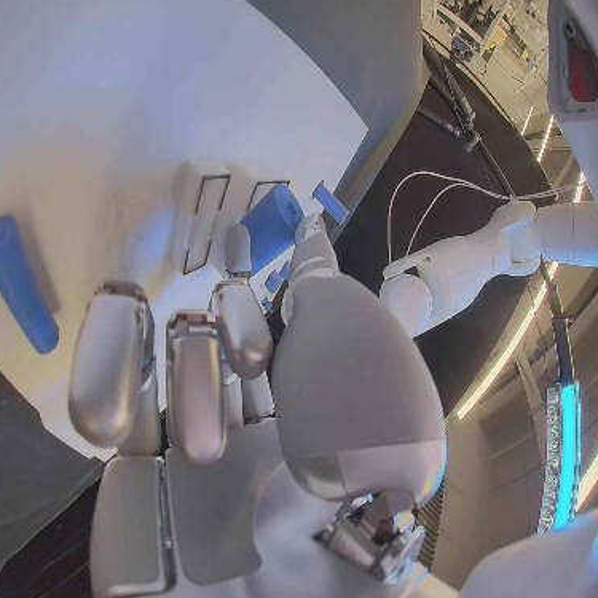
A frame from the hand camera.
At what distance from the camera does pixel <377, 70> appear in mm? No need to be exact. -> roughly 176 mm
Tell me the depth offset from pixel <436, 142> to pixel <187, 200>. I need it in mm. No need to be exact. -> roughly -439 mm
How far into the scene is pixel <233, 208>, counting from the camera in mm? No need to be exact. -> roughly 118 mm
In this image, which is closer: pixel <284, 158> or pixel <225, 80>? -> pixel <225, 80>
